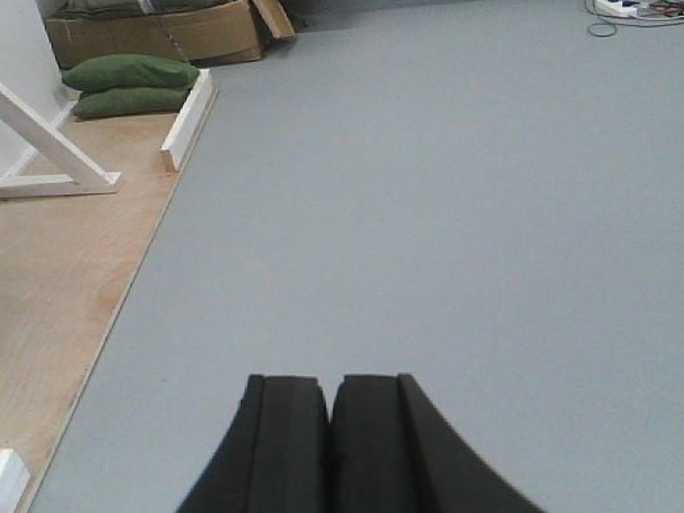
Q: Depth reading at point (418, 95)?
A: Roughly 239cm from the viewpoint.
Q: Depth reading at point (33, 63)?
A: Roughly 229cm from the viewpoint.
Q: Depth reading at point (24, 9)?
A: Roughly 225cm from the viewpoint.
